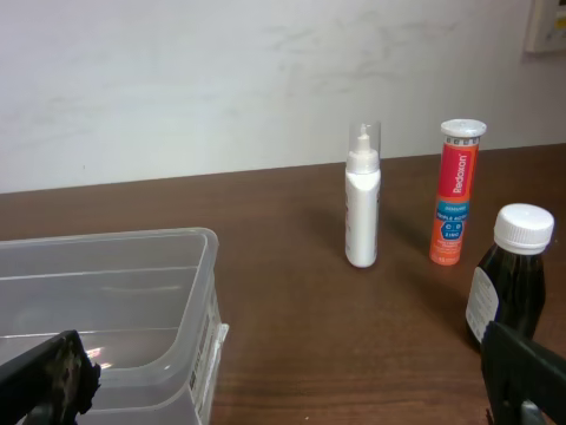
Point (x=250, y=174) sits 609 mm from the camera.
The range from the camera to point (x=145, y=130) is 589 mm.
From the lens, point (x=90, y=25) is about 516 mm away.
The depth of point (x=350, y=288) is 362 mm.
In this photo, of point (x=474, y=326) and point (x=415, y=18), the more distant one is point (x=415, y=18).
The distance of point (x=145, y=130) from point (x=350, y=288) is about 411 mm.
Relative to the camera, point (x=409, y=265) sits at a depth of 384 mm.
